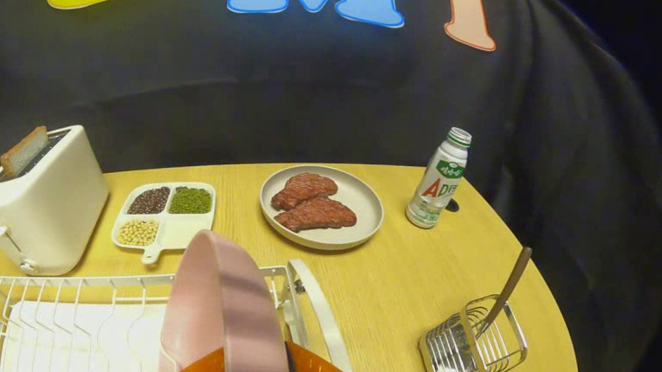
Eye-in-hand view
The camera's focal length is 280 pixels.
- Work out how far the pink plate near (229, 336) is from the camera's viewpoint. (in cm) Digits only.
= 7.8
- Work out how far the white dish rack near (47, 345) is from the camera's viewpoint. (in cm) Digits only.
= 14.4
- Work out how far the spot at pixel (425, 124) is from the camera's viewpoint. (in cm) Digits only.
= 68.9
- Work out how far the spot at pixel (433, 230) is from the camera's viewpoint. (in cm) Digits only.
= 49.1
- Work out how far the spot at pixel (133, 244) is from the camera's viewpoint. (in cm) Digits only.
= 31.7
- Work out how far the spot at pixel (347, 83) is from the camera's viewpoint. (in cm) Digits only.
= 58.3
